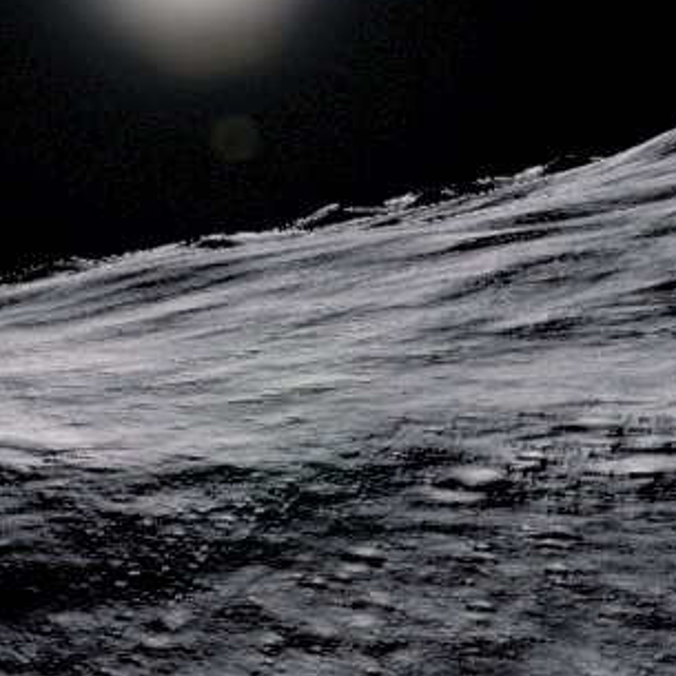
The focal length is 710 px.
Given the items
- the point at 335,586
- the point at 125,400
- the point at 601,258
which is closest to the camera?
the point at 335,586

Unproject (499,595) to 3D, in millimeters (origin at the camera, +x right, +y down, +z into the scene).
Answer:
(2726, 4370, 14193)

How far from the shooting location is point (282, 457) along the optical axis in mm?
21652

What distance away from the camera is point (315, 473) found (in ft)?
66.8

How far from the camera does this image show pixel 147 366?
3790 cm

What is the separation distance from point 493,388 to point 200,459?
399 inches

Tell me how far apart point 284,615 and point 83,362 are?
32.1 meters

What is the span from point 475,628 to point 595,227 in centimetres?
6092

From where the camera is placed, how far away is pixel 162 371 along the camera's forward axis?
35922mm

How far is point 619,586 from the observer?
14.0 m

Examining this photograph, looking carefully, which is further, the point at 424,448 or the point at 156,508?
the point at 424,448

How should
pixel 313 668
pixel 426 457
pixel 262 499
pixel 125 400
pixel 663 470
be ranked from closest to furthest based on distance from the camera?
pixel 313 668, pixel 663 470, pixel 262 499, pixel 426 457, pixel 125 400

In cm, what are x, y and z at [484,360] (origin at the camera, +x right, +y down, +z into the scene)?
(552, 63, 2939)

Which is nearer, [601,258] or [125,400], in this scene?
[125,400]

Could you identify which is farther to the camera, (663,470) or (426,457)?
(426,457)

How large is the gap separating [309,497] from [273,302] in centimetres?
4148

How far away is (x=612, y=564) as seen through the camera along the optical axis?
14.6m

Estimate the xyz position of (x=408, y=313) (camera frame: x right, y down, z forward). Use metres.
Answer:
(3.89, -1.65, 42.40)

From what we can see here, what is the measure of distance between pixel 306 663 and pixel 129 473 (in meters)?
10.4

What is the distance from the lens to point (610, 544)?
1528 centimetres

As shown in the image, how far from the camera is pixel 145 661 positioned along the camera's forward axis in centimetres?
1328

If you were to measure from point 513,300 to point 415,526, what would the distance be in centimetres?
2633

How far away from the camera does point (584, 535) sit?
15.7 meters
